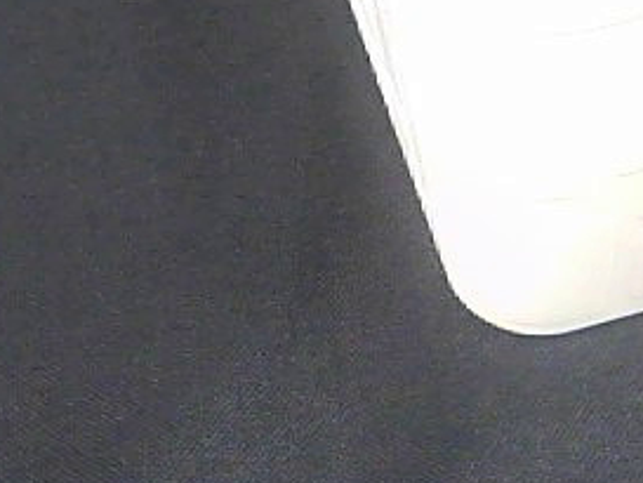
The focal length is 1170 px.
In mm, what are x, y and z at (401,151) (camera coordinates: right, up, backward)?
(30, 33, -443)

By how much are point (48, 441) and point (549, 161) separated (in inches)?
7.49

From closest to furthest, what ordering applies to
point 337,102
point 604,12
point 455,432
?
point 604,12 → point 455,432 → point 337,102

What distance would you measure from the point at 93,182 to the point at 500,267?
175 millimetres

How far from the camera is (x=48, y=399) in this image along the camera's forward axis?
1.290 feet

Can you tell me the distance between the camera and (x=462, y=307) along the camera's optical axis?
397mm

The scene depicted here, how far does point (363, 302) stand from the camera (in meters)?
0.404

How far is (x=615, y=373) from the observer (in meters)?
0.374

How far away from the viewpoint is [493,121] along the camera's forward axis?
11.12 inches

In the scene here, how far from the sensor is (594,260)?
0.342 meters

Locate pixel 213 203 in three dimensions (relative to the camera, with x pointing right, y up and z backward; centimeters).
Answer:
(-4.0, 1.4, -43.9)

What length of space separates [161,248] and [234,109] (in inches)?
2.78

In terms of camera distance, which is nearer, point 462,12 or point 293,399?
point 462,12

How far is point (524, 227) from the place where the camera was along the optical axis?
12.73 inches

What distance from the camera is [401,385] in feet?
1.252

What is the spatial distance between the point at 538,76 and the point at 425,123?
5.0 cm

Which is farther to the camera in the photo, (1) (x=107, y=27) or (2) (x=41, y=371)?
(1) (x=107, y=27)

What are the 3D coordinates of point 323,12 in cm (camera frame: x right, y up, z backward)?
(0.1, 9.4, -49.7)

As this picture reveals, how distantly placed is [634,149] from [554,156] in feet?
0.072

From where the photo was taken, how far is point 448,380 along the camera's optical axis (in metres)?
0.381

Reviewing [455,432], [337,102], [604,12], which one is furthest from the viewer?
[337,102]

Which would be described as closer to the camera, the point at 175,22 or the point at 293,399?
the point at 293,399

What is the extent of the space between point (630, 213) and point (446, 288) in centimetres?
9.3
